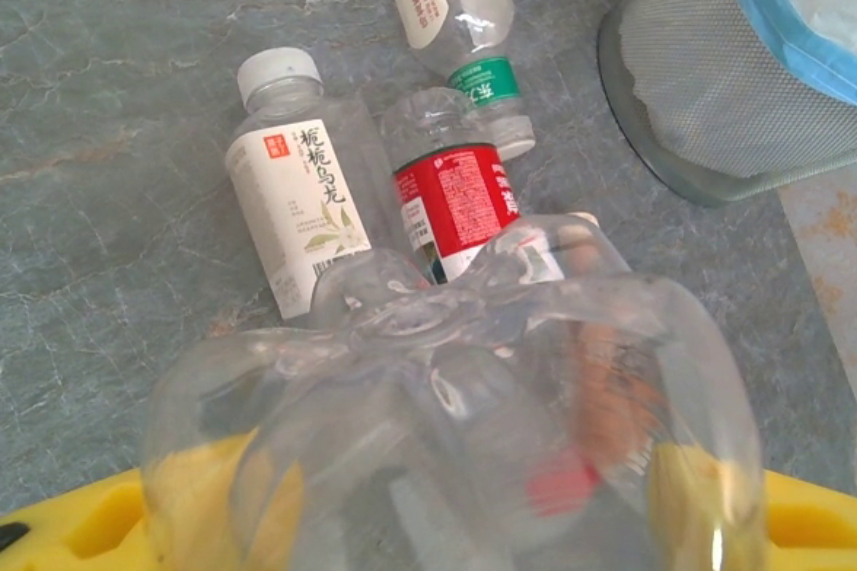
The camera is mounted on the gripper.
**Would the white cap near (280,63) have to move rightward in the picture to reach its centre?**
yes

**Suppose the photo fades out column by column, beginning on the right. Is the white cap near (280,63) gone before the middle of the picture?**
no

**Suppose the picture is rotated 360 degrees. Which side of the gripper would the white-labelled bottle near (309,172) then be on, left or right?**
left

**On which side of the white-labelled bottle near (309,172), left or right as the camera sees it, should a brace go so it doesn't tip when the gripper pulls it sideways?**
right

